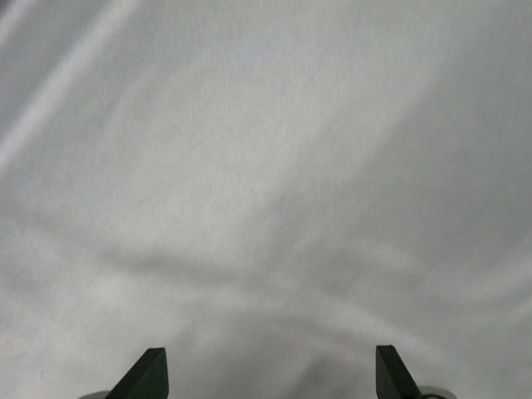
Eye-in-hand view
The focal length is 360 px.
How do I reposition the tool tip sideways and up or down so it's aimed at the cloth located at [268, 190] (mm)? Reply in plain English.
The end effector points straight at the cloth after shifting 5 millimetres left and 72 millimetres up.
How far into the scene is the cloth, counting from the camera (mm)? Reply in plain English.
From the viewpoint of this photo, the cloth is 209 millimetres away.
